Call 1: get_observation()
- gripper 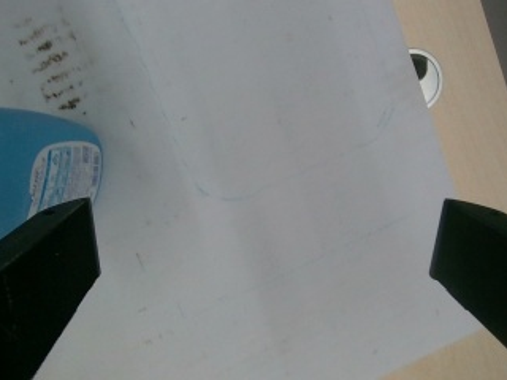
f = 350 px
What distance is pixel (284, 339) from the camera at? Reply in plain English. It's about 29.0cm away.
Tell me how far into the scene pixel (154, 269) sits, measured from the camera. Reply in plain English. Roughly 26.9cm.
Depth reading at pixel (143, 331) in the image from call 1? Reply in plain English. Depth: 27.1cm.
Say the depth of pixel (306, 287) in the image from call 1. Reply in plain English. I'd say 29.0cm.
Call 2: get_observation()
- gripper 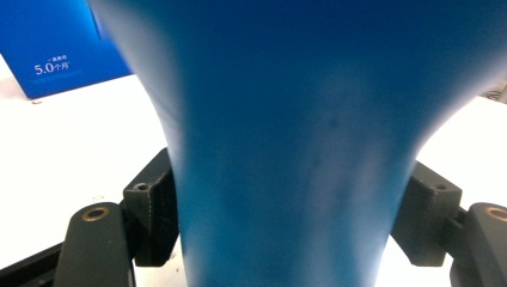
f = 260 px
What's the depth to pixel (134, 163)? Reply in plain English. The camera is 20.8cm from pixel (134, 163).
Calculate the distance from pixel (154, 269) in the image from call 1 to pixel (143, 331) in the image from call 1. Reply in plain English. Best guess: 5.2cm.
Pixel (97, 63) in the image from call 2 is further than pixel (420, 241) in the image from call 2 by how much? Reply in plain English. Close to 24.1cm.
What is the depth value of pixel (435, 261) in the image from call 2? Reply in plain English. Roughly 7.3cm.
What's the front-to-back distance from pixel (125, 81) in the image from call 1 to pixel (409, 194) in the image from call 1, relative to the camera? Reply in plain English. By about 4.4cm.
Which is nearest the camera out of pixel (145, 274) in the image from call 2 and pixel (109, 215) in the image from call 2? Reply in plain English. Pixel (109, 215) in the image from call 2 is closer.
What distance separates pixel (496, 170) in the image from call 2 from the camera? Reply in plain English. The camera is 20.1cm from pixel (496, 170) in the image from call 2.
